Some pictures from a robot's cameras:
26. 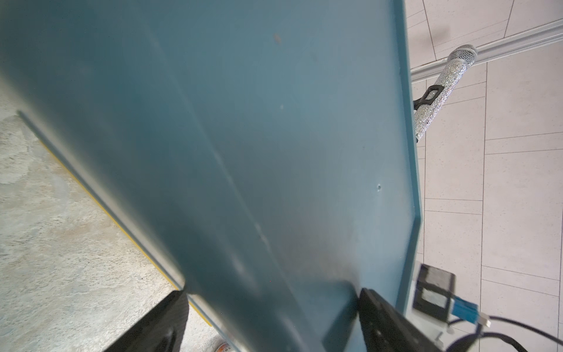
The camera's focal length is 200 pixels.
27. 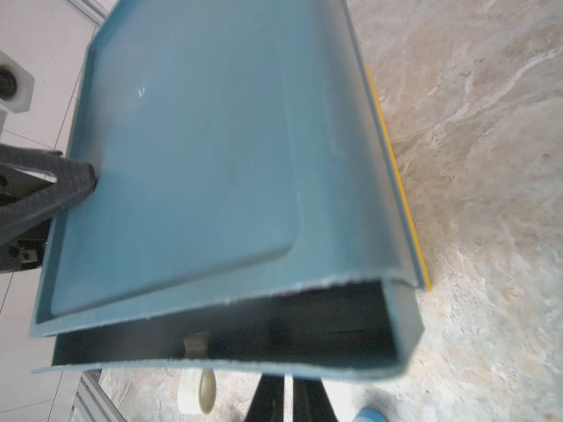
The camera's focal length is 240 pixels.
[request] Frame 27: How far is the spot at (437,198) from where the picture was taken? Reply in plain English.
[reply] Its depth is about 230 mm.
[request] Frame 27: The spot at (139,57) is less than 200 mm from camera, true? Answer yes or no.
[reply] yes
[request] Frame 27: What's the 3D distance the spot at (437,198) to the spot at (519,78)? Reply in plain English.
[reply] Roughly 124 mm in a straight line.
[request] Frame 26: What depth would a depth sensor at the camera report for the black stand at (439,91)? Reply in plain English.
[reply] About 533 mm.
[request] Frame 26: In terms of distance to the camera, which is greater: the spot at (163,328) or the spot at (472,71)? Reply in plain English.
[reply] It's the spot at (472,71).
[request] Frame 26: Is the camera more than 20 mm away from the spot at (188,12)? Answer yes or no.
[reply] yes
